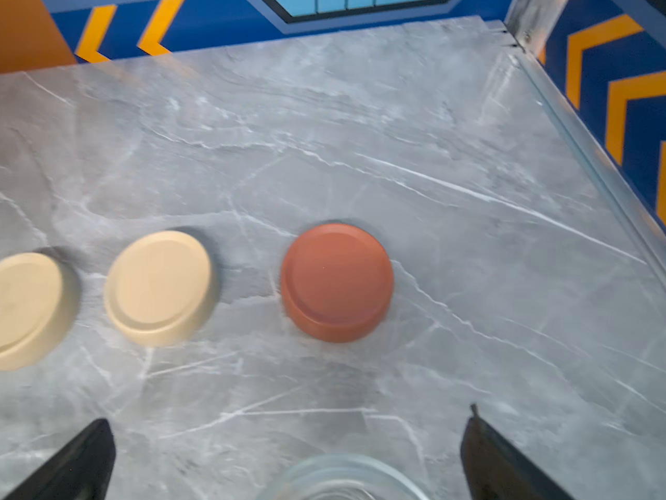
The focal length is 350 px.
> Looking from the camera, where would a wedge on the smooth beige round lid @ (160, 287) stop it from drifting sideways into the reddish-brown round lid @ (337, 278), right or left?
right
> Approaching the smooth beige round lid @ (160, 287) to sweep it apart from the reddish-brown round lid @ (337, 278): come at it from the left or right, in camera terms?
right
